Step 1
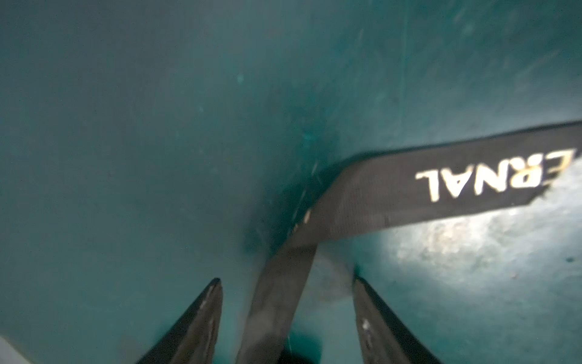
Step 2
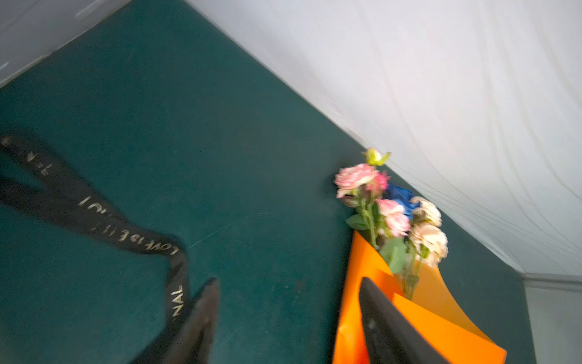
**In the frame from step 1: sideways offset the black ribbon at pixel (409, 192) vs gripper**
Just about 4.9 cm to the right.

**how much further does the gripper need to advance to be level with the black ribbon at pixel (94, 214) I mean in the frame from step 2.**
12.1 cm.

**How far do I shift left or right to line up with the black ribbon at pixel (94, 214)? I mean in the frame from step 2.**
Looks like 20.8 cm to the left.

